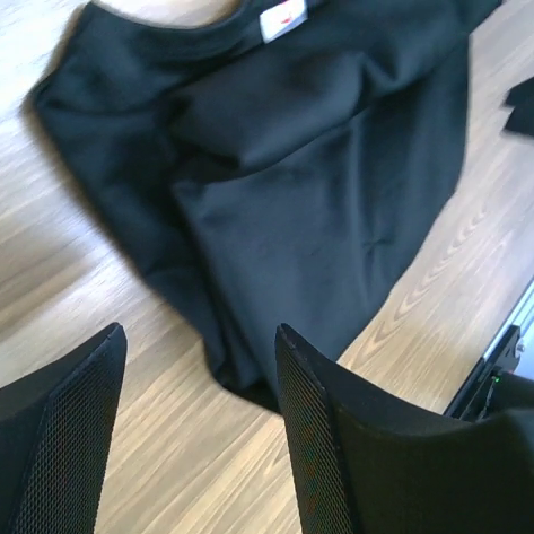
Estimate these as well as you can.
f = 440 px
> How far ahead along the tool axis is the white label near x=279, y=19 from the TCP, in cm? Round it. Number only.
15
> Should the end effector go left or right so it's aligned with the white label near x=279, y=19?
right
